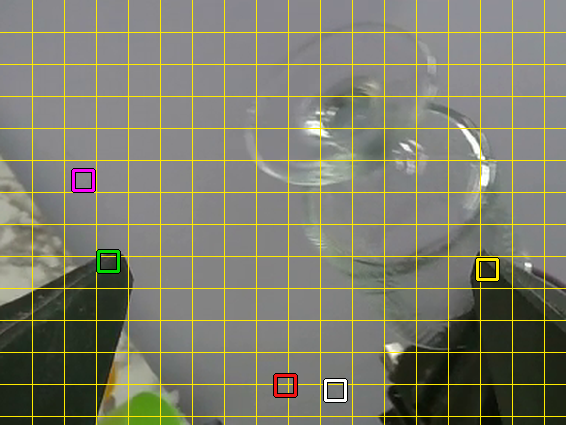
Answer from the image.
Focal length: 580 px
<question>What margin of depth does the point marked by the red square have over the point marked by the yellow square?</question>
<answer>78.6 cm.</answer>
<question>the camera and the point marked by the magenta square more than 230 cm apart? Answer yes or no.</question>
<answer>No.</answer>
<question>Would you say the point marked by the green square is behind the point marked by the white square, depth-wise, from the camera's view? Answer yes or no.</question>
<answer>No.</answer>
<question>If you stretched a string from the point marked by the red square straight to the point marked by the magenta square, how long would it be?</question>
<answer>45.3 cm.</answer>
